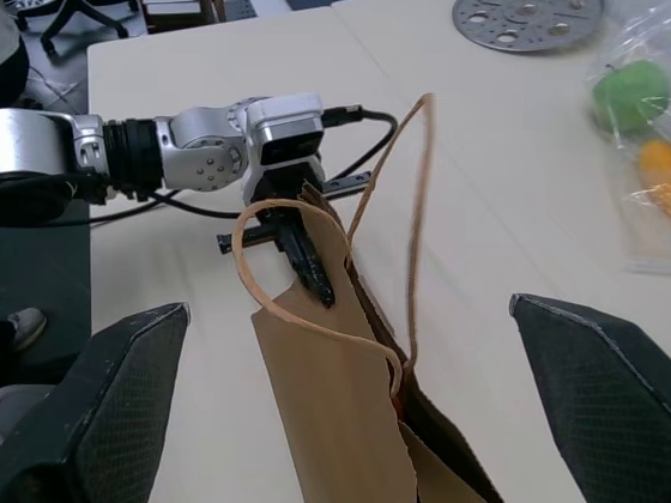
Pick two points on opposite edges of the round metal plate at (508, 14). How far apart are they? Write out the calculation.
Actual size ≈ 20.1 cm
Endpoints: (453, 14), (602, 14)
Size in the image = 602 - 453 = 149 px
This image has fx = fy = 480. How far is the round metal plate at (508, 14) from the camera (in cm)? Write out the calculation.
Distance = focal length × actual size / size in the image = 480 × 20.1 / 149 = 64.8 cm
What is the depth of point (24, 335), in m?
1.218
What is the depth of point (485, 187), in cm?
48.6
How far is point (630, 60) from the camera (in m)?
0.525
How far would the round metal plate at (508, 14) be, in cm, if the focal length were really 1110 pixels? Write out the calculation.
Distance = focal length × actual size / size in the image = 1110 × 20.1 / 149 = 149.7 cm
